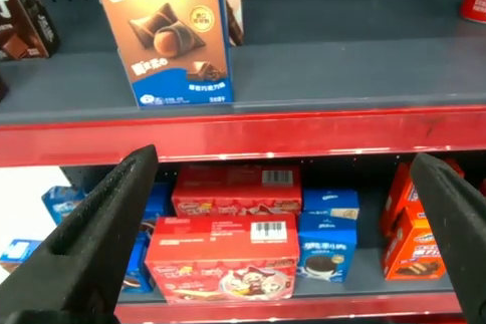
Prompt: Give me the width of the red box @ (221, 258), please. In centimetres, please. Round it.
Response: 16

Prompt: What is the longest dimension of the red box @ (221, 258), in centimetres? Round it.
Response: 26

